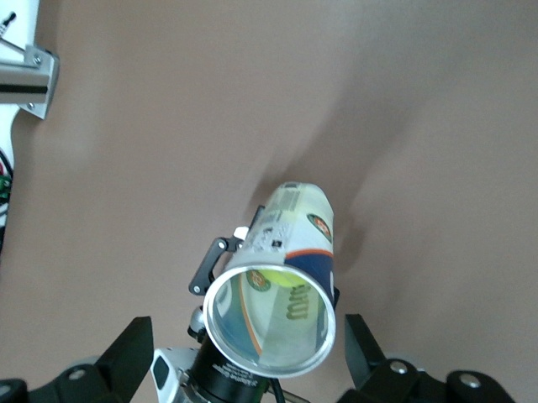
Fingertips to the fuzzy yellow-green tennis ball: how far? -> 0.076 m
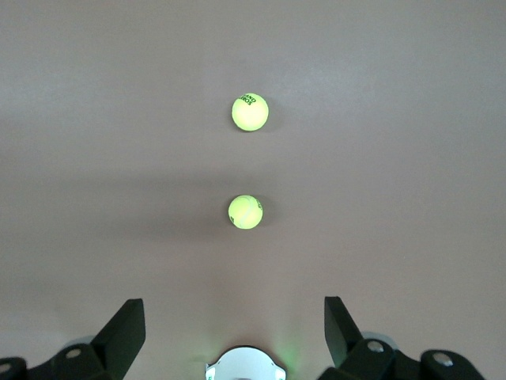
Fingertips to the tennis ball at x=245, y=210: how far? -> 0.428 m
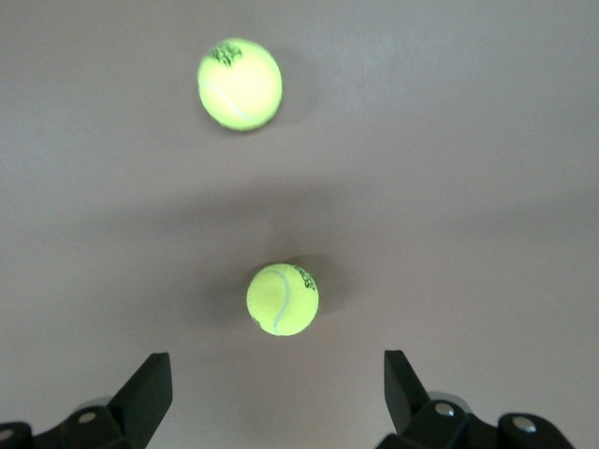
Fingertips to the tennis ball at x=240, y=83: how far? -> 0.196 m
